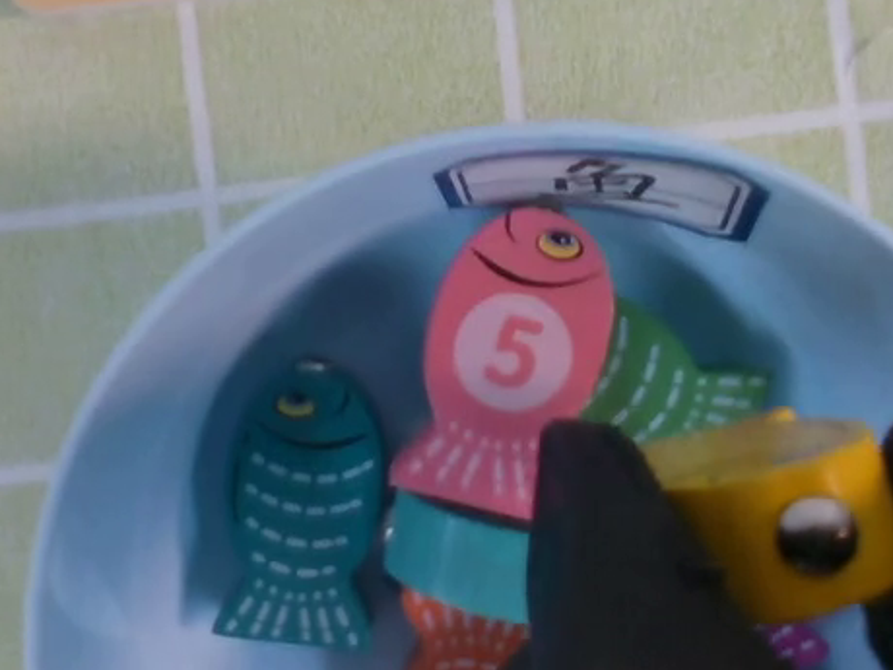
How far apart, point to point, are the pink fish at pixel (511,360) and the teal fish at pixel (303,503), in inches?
around 1.5in

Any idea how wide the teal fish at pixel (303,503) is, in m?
around 0.021m

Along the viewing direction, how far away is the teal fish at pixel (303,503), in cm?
around 16.5cm

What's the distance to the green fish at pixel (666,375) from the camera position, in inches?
around 6.4in

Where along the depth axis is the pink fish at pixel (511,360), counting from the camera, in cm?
around 15.2cm

